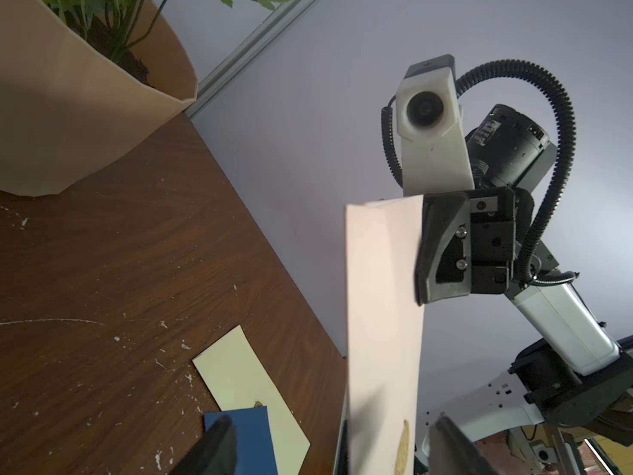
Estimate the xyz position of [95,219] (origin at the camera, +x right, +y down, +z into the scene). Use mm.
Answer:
(-252, -18, 347)

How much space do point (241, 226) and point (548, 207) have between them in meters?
0.534

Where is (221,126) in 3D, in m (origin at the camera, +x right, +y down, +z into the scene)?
(-0.216, -0.233, 0.690)

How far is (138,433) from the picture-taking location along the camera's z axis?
0.879 ft

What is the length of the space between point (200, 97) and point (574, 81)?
2.489ft

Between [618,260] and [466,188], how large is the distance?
656 mm

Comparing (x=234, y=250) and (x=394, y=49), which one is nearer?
(x=234, y=250)

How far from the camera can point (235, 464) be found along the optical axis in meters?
0.089

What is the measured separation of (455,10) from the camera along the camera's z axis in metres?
0.570

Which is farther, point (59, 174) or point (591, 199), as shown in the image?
point (591, 199)

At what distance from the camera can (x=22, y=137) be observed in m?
0.237

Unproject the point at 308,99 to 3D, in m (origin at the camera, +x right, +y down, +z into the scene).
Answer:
(-0.014, -0.276, 0.649)

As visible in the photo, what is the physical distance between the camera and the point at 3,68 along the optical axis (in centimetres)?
19.9

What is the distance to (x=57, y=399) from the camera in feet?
0.774

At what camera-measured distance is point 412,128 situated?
194 millimetres

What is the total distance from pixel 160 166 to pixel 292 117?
29.7 cm

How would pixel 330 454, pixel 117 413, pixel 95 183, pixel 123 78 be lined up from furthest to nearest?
pixel 330 454 → pixel 95 183 → pixel 117 413 → pixel 123 78

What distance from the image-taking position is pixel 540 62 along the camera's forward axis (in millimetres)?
553

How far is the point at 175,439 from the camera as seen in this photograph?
292 mm

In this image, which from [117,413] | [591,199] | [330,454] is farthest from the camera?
[591,199]

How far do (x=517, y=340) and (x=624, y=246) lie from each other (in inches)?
11.01

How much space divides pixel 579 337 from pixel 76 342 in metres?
0.530
